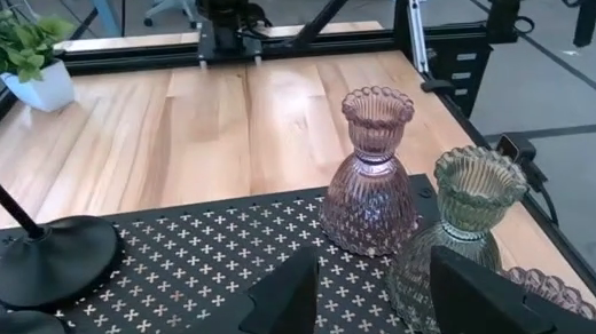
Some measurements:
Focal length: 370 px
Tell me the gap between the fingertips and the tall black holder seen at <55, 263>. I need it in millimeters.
It's 202 millimeters.
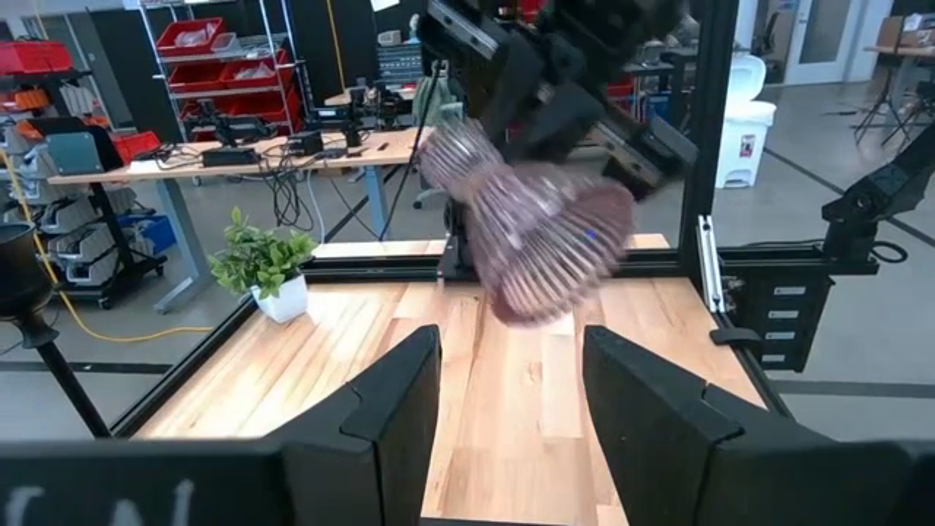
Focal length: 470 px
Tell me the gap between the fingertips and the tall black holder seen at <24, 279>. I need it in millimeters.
It's 187 millimeters.
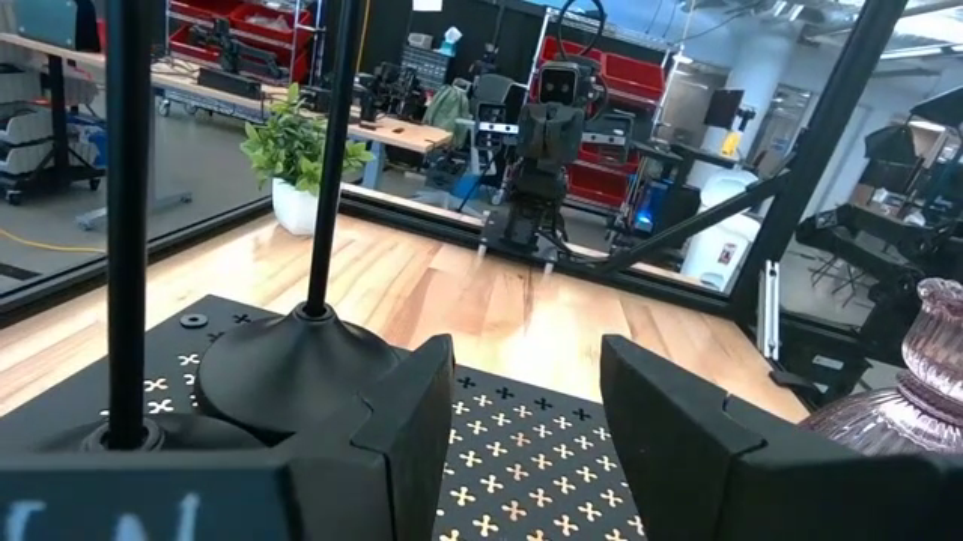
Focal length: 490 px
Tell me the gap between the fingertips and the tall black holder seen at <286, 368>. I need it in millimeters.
It's 84 millimeters.
